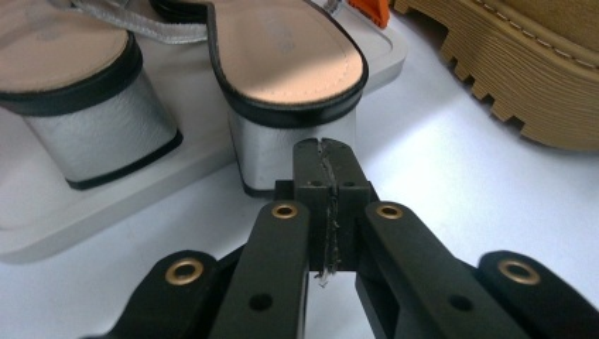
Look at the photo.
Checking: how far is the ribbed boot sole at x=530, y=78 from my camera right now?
15 cm
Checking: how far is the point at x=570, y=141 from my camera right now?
16 cm
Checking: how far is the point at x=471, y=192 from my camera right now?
15 cm
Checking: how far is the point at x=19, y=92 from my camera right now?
9 cm
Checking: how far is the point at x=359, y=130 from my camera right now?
17 cm
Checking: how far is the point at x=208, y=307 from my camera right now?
6 cm
